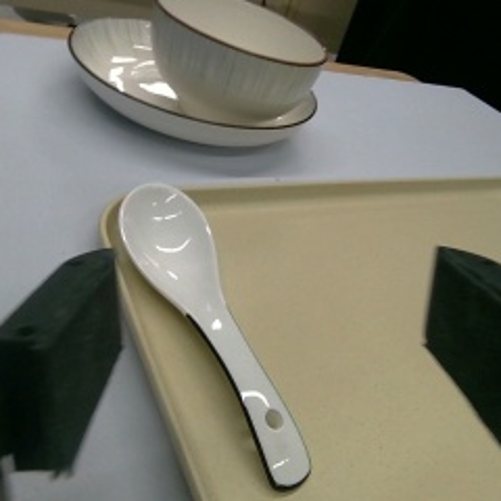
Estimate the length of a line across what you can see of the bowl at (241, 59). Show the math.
Real size: about 10.6 cm
Opposite edges: (155, 60), (324, 60)
Apparent size = 324 - 155 = 169 px
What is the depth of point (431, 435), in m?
0.175
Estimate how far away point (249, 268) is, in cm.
22.1
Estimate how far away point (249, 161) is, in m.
0.306
